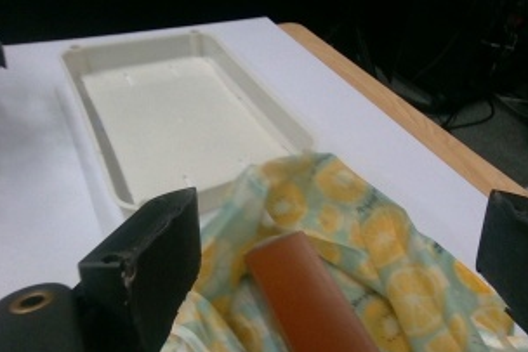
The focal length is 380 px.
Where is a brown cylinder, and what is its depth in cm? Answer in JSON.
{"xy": [322, 325], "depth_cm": 23.8}
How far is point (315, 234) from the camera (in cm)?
31.8
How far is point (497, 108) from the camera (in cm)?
189.4
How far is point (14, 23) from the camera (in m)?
0.68
